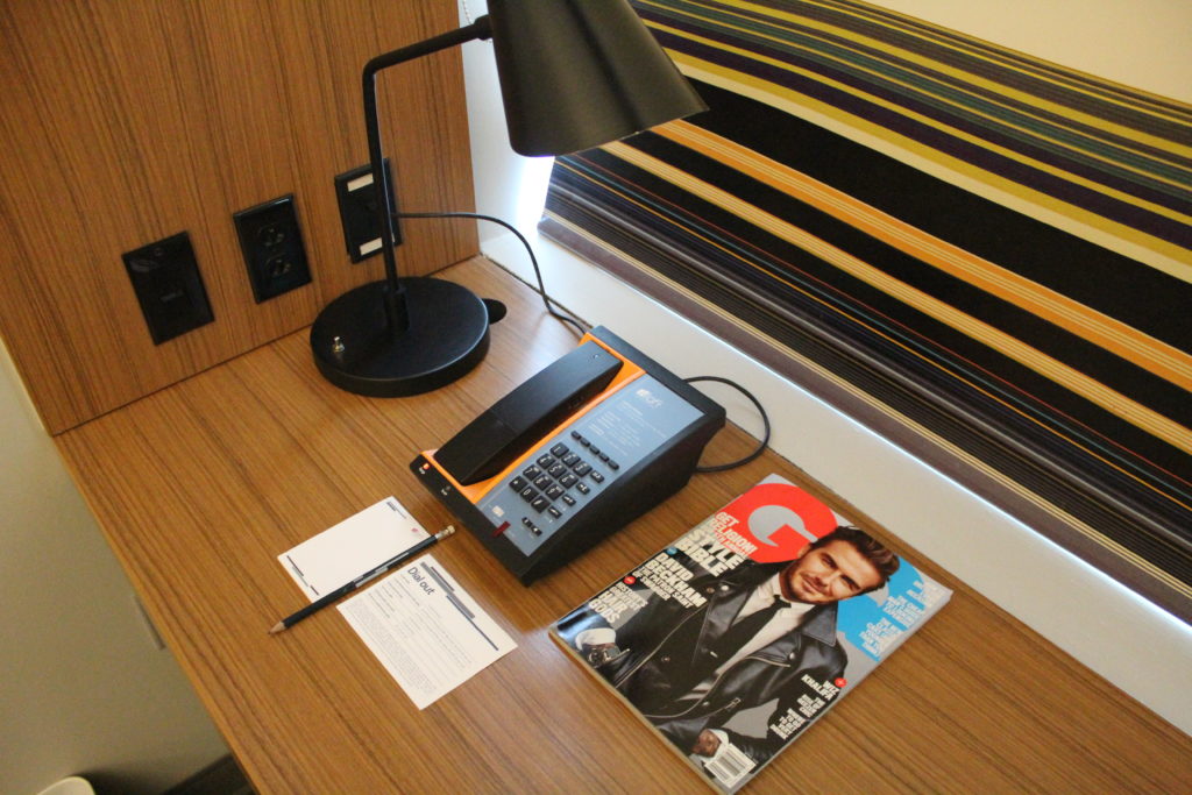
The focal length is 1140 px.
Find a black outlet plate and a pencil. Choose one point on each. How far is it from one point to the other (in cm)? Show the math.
Black outlet plate: pixel (168, 286), depth ≈ 100.4 cm
Pencil: pixel (360, 582), depth ≈ 92.3 cm
Difference across the image ≈ 30.8 cm
Depth difference = 100.4 − 92.3 = 8.1 cm
Distance = √(difference across the image² + depth difference²) = √(30.8² + 8.1²) = 31.8 cm
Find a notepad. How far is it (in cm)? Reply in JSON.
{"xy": [352, 547], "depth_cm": 94.6}
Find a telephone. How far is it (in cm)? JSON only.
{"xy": [573, 455], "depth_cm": 94.5}
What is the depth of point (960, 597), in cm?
95.4
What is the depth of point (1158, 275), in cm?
83.2
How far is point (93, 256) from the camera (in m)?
0.945
